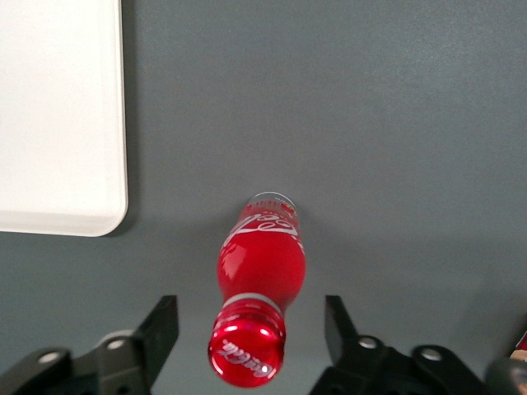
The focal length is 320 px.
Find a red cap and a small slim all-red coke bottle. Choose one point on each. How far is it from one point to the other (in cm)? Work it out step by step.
Red cap: at (245, 345), depth ≈ 11.8 cm
Small slim all-red coke bottle: at (262, 259), depth ≈ 16.3 cm
Gap across the image ≈ 2.4 cm
Depth gap = 16.3 − 11.8 = 4.5 cm
Straight-line distance = √(gap across the image² + depth gap²) = √(2.4² + 4.5²) = 5.1 cm
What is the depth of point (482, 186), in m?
0.279
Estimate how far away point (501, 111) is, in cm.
26.7
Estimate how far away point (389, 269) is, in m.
0.295
